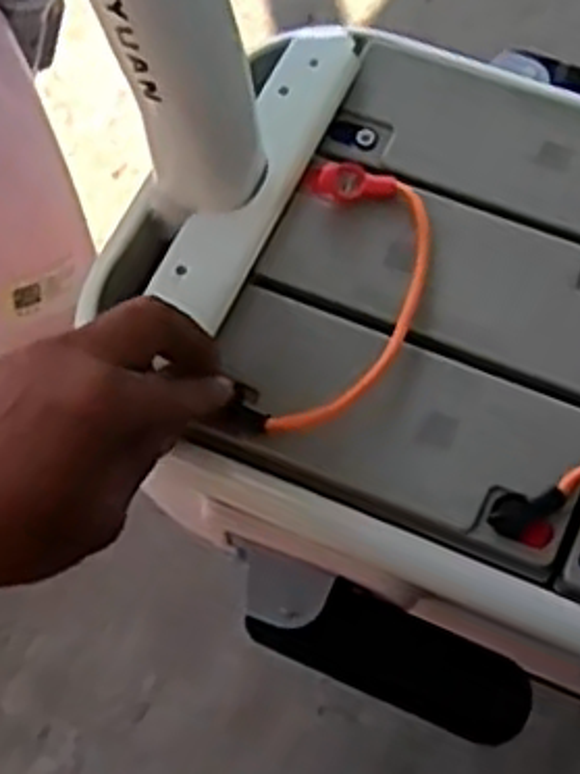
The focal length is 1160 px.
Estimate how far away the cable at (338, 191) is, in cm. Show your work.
Opposite edges: (378, 173), (285, 434)
Real span: about 11.9 cm
Span in pixels = sqrt((378 - 285)^2 + (434 - 173)^2) = 277 px
Distance = focal length * real span / span in pixels = 1160 * 11.9 / 277 = 49.8 cm
